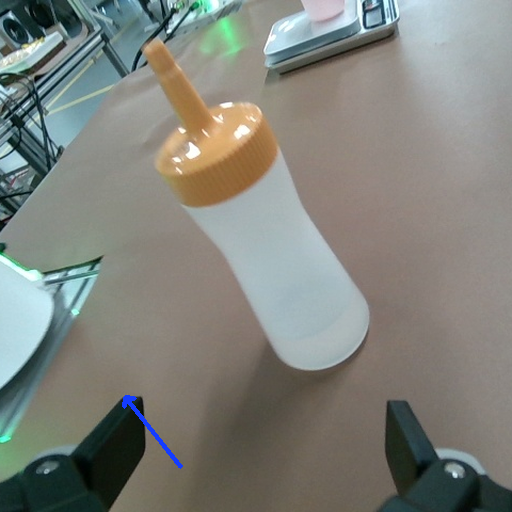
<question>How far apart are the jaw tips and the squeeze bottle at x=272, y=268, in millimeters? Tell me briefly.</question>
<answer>69 millimetres.</answer>
